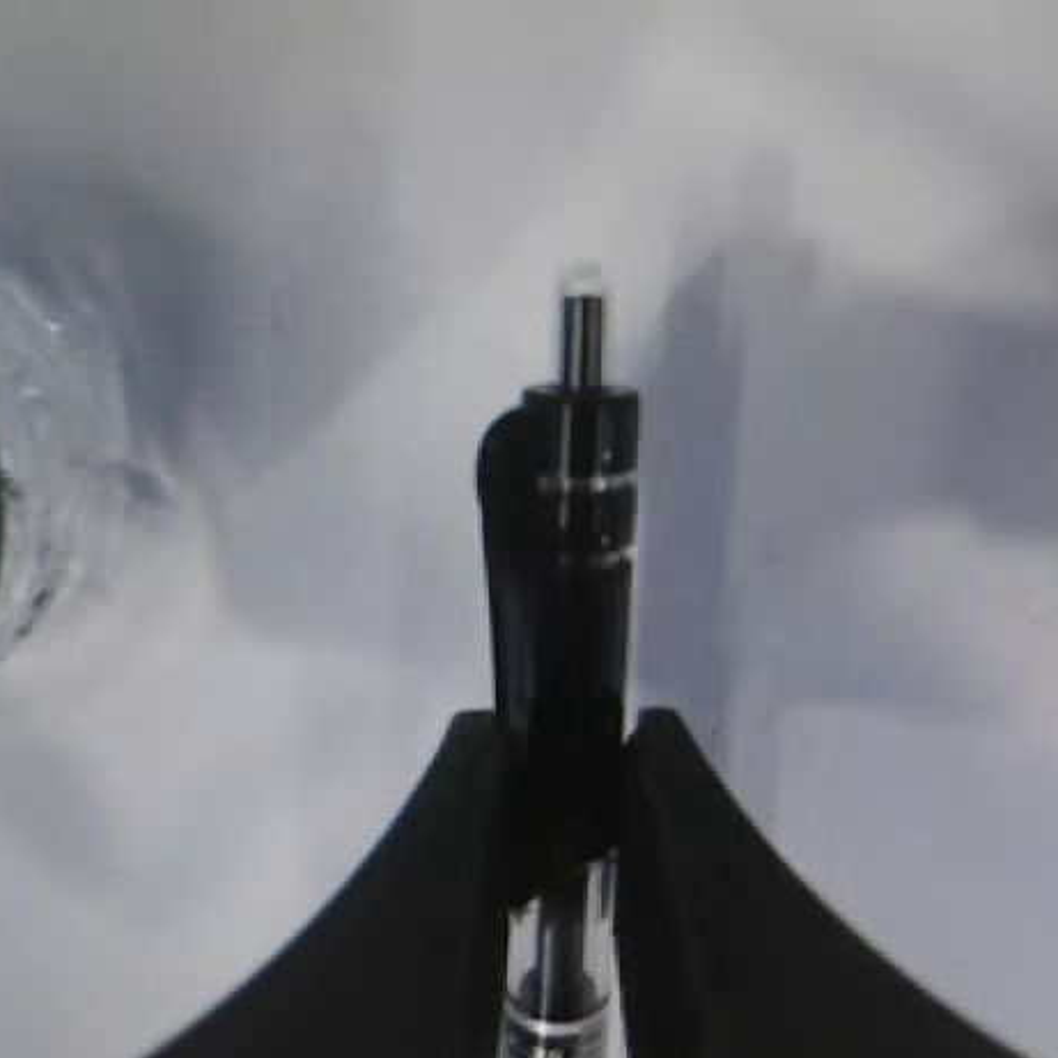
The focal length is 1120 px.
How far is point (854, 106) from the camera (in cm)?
12.7
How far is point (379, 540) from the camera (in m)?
0.149
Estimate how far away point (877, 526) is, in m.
0.139
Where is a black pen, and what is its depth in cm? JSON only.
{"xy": [570, 563], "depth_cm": 10.4}
